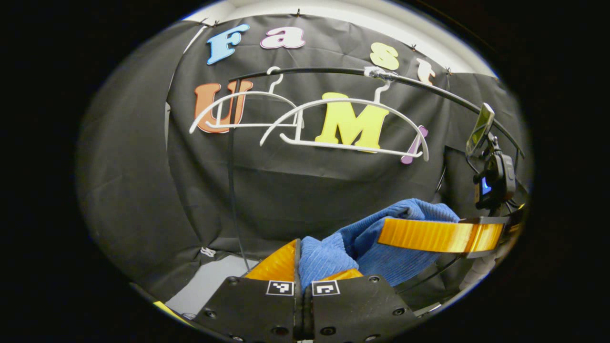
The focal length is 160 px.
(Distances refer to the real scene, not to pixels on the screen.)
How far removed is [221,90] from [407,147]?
961 mm

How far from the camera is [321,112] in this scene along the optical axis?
603mm

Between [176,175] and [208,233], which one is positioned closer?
[176,175]

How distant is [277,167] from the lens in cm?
69.5

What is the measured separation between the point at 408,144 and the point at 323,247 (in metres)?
0.791

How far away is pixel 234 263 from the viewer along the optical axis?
90.8 centimetres

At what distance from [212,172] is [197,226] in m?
0.501

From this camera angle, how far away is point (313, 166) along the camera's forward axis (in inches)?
27.86

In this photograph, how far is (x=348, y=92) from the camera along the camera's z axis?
0.565 metres

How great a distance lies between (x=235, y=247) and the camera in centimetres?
94.0

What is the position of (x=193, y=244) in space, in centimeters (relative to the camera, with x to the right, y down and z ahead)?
(-81.4, 57.9, 78.7)

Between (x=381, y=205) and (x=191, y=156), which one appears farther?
(x=381, y=205)

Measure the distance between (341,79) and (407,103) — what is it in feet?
1.237

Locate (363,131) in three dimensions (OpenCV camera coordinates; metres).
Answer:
(0.265, -0.222, 0.620)

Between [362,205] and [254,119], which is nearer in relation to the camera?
[254,119]

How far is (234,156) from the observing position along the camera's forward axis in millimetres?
647

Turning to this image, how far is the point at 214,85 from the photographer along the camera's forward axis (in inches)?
18.81

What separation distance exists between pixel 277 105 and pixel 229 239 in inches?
39.30

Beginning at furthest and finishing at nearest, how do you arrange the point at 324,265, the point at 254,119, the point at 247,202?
the point at 247,202 → the point at 254,119 → the point at 324,265

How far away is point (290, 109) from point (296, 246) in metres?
0.614

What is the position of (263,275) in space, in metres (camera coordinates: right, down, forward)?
(-0.027, 0.076, 0.078)

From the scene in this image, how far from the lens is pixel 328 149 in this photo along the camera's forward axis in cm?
67.9

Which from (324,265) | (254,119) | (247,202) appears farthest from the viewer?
(247,202)
